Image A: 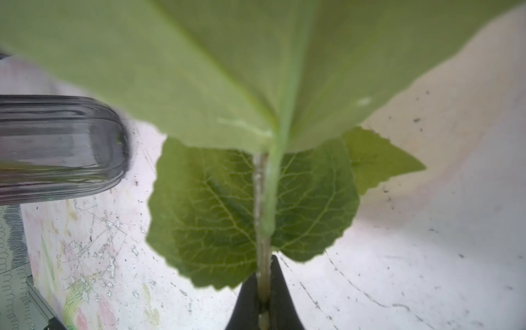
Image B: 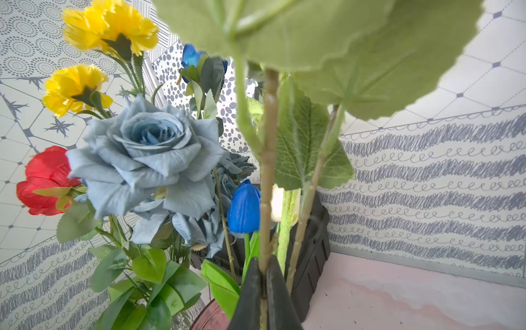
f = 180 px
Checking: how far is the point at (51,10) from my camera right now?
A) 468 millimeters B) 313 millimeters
A
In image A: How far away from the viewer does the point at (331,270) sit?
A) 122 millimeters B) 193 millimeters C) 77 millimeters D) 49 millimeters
A
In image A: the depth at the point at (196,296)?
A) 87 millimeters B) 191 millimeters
B
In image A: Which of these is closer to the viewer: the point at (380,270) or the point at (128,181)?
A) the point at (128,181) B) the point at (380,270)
B
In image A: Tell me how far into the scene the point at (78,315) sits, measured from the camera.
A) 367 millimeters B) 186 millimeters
A
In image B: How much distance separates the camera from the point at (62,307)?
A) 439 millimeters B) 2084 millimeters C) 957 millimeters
A
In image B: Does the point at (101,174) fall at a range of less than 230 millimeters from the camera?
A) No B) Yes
B
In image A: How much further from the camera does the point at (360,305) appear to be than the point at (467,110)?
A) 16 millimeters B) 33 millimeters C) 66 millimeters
B
